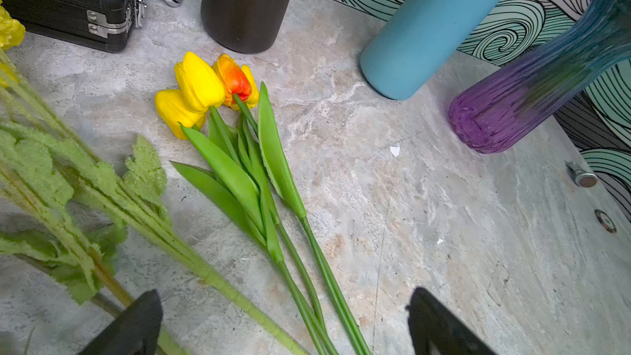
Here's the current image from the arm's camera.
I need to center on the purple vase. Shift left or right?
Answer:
Right.
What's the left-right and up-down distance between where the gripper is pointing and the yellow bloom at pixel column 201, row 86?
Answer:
Left by 0.066 metres, then up by 0.027 metres.
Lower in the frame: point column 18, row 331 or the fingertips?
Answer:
Point column 18, row 331.
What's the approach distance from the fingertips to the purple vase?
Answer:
~0.313 metres.
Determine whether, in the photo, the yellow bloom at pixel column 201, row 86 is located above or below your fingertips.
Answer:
Above.
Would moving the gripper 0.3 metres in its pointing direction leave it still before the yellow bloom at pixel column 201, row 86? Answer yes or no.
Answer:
No.
